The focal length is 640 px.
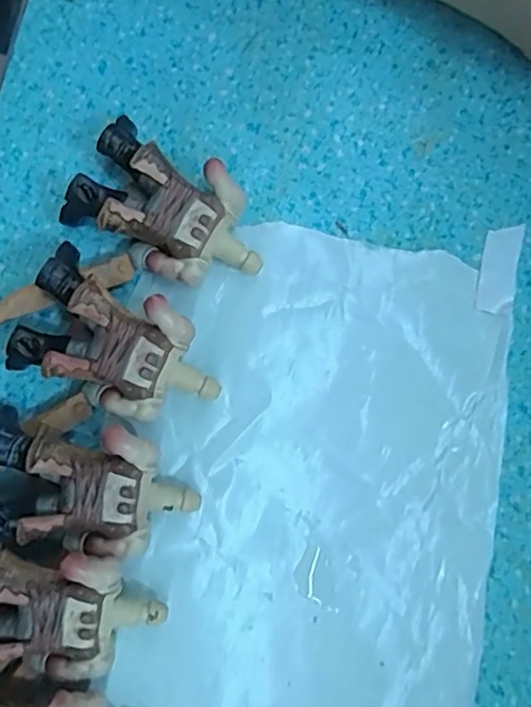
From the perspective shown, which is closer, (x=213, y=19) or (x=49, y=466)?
(x=49, y=466)

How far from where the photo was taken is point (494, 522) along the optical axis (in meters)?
0.200

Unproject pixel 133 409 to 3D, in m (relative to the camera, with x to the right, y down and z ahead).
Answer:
(-0.038, 0.016, 0.181)

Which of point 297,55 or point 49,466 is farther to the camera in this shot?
point 297,55

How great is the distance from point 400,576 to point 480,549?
25 millimetres

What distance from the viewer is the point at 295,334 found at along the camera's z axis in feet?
0.653

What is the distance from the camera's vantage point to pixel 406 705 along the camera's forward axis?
0.627ft

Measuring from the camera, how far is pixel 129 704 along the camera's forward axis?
18.6 centimetres

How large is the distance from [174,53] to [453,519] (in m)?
0.173

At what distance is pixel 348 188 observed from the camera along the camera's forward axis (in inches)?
8.12

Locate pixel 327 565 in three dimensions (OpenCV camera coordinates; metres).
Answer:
(0.018, 0.062, 0.195)

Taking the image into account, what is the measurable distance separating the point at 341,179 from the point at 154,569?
134 millimetres

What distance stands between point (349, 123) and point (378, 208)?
0.030m

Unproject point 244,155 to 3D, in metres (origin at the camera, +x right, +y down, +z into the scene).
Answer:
(-0.007, -0.064, 0.202)

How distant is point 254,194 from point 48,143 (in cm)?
6.9

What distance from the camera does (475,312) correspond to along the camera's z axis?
0.204m

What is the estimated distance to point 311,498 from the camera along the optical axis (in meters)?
0.196

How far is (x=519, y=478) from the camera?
202 mm

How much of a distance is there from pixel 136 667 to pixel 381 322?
124mm

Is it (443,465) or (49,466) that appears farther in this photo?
(443,465)

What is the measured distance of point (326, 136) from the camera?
0.678 ft
